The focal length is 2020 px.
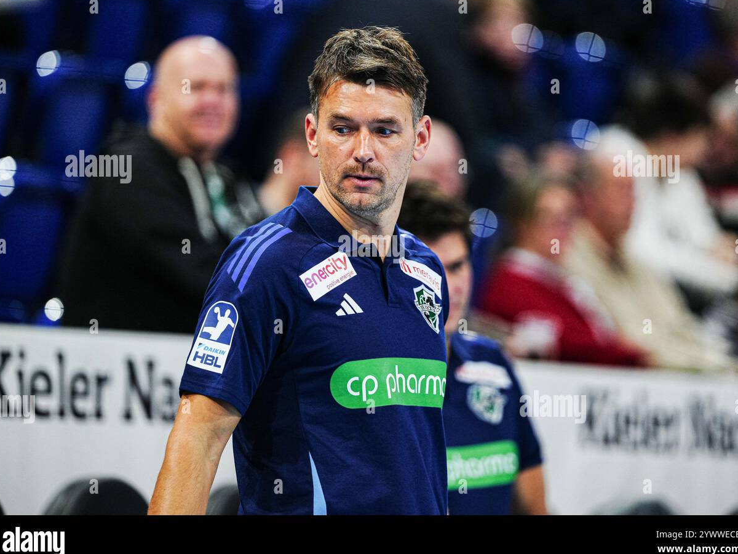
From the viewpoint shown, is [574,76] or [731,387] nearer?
[731,387]

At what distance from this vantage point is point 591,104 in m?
12.8

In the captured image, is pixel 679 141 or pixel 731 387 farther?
pixel 679 141

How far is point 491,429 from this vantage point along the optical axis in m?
5.93

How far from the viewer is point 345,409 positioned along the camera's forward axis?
3.85 m

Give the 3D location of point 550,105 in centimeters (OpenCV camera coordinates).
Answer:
(113, -107, 1258)

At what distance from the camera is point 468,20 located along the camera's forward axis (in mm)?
10920

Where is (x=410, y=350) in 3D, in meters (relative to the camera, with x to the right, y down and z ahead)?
(0.08, 0.15, 4.02)

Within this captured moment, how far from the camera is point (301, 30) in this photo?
976 centimetres

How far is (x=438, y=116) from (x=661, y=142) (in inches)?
95.6

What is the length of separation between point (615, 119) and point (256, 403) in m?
8.72

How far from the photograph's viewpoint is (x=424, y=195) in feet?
18.9

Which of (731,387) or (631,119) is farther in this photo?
(631,119)

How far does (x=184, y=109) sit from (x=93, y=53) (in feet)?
7.71

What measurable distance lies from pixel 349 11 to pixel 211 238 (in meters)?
1.27

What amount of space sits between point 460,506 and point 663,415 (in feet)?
10.7

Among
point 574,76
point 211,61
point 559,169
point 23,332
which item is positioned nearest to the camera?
point 23,332

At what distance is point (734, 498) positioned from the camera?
8.87 metres

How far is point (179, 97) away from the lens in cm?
741

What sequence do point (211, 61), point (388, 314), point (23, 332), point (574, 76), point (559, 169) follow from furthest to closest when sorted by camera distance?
point (574, 76), point (559, 169), point (211, 61), point (23, 332), point (388, 314)

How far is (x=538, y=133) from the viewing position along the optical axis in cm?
1152

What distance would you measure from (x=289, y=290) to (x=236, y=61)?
6447 millimetres

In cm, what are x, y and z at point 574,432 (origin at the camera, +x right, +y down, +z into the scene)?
(86, 65, 845)
